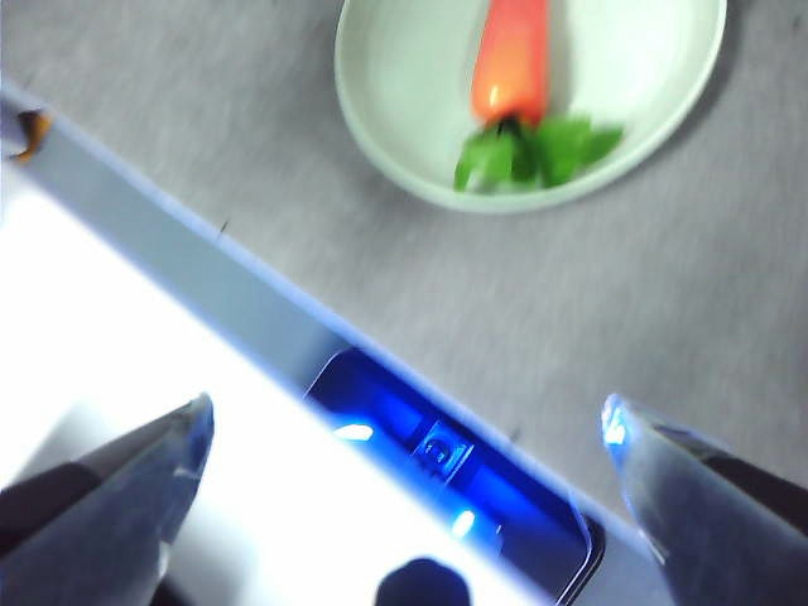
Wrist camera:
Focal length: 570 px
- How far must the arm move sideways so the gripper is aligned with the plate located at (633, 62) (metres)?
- 0.114 m right to line up with the plate located at (633, 62).
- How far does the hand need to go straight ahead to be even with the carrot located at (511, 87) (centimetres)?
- About 17.9 cm, forward only.
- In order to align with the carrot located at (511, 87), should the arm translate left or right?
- I'm going with right.
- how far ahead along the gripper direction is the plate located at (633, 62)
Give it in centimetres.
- Approx. 20.6 cm.
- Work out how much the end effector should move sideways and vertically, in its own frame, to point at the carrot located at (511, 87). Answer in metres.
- The sideways and vertical offset from the gripper's axis to the carrot located at (511, 87) is 0.048 m right and 0.069 m up.
